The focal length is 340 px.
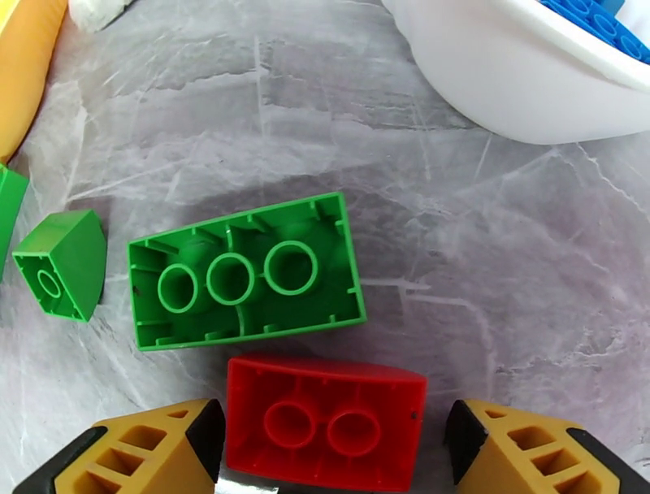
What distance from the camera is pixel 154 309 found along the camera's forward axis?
0.087 meters

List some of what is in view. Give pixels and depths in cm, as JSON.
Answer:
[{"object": "red lego", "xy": [326, 422], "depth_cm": 7.6}, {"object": "white tub", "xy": [519, 89], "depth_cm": 6.8}]

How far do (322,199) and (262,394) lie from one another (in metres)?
0.051

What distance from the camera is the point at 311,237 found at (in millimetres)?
91

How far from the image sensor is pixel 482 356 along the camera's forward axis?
94 mm

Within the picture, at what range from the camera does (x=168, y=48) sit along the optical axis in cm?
12.4

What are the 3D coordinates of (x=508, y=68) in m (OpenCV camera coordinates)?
(0.040, -0.041, 0.062)

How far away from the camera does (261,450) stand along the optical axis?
0.077 meters

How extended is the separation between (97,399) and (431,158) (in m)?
0.157

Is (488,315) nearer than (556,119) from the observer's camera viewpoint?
No

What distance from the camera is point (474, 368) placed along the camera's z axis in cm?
9.4

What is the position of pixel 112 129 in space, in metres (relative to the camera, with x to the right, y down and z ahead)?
(-0.098, -0.053, 0.120)

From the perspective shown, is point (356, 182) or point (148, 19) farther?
point (148, 19)

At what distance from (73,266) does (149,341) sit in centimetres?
4.4

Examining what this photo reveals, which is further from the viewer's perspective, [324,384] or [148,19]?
[148,19]

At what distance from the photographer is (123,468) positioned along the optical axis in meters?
0.053

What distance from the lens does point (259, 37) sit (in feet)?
0.391

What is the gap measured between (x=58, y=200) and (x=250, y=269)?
11.8 cm
